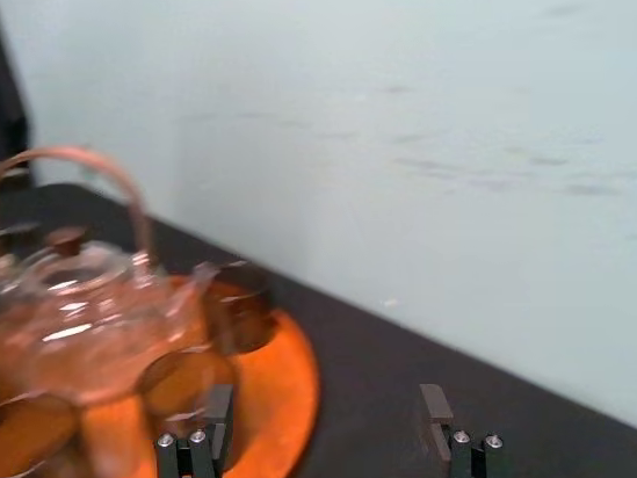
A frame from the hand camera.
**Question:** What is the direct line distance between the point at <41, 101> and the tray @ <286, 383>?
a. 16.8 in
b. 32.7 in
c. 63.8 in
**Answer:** b. 32.7 in

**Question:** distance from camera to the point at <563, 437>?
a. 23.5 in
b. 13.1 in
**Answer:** b. 13.1 in

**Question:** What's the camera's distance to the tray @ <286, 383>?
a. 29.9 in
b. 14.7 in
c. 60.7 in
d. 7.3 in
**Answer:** b. 14.7 in

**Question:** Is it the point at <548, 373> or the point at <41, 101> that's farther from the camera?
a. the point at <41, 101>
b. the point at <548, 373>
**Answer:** a. the point at <41, 101>

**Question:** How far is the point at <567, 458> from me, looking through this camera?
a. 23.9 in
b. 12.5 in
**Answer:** b. 12.5 in

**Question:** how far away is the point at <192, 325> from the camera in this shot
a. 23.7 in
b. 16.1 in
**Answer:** b. 16.1 in

